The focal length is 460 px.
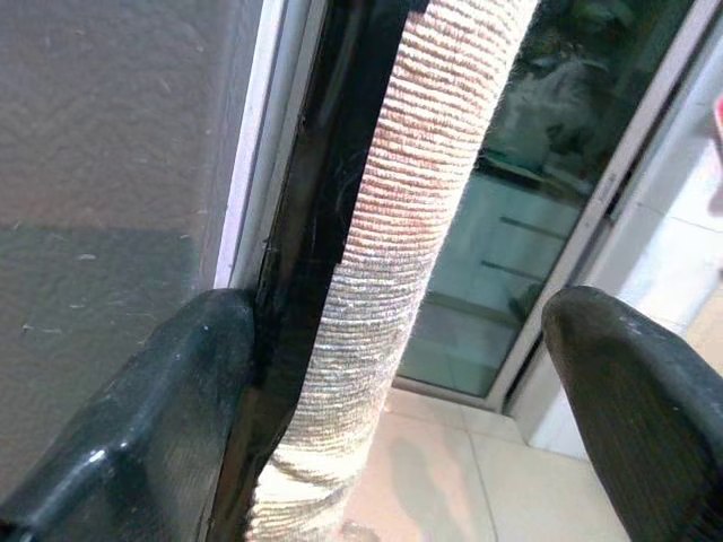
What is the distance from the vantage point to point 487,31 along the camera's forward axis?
3.05 inches

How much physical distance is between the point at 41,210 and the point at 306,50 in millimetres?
62

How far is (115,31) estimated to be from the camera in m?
0.073

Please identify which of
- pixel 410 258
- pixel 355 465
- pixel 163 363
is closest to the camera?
pixel 163 363

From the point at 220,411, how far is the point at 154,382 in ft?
0.063

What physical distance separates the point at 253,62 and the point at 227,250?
0.116ft

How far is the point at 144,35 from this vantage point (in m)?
0.075

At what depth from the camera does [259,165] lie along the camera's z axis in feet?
0.276

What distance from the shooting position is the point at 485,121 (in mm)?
86

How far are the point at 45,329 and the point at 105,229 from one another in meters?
0.028

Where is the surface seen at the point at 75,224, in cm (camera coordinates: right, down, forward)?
(-5.8, -1.0, 9.1)

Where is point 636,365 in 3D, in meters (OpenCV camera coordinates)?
(0.042, 0.014, 0.072)

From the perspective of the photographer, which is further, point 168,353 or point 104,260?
point 104,260

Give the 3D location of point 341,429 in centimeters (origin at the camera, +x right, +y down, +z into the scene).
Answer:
(-0.5, 3.5, 10.4)

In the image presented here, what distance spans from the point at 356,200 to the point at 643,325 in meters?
0.054

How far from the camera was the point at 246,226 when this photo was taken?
0.292 feet

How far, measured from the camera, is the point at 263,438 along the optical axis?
0.326 ft

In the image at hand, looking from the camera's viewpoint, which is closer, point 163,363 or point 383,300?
point 163,363

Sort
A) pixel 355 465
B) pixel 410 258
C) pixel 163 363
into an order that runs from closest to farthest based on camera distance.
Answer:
pixel 163 363 → pixel 410 258 → pixel 355 465

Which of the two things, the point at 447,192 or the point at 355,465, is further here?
the point at 355,465

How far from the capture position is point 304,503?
0.113m

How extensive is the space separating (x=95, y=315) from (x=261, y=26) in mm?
65

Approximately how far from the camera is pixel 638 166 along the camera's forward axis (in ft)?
3.464
